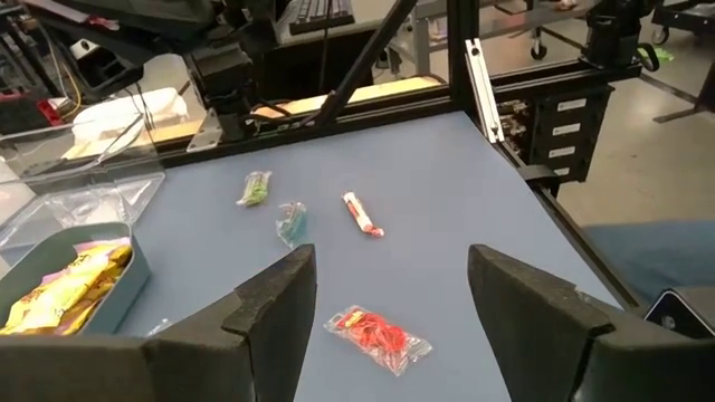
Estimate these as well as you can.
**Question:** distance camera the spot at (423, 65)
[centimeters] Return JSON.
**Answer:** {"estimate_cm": 212.3}

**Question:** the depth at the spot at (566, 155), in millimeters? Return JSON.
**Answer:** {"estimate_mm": 626}

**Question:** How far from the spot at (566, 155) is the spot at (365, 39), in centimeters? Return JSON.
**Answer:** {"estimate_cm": 50.7}

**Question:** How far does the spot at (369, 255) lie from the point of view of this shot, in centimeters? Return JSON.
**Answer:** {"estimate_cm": 35.5}

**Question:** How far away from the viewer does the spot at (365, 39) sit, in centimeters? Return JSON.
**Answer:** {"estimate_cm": 84.2}

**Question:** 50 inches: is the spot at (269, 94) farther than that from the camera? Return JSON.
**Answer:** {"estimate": false}

